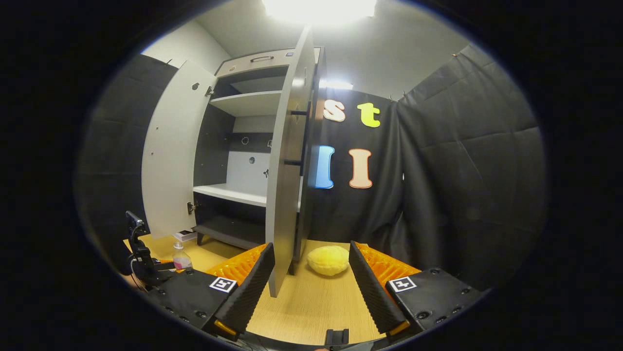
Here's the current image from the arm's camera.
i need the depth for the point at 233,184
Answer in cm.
74.4 centimetres
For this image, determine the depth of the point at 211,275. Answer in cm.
6.5 centimetres
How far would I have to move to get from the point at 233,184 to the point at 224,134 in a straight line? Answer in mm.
300 millimetres
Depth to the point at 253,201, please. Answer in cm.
49.5 centimetres
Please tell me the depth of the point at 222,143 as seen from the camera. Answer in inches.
25.7 inches
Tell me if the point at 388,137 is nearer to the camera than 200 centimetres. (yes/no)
Yes
